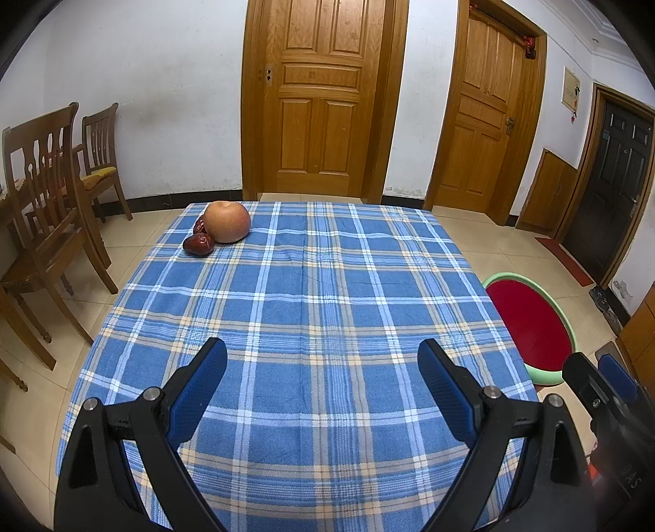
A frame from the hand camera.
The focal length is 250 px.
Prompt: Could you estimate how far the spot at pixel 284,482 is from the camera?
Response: Looks like 143 millimeters.

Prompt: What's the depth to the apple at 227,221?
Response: Close to 349 millimeters.

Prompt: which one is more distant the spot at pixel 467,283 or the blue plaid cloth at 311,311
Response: My answer is the spot at pixel 467,283.

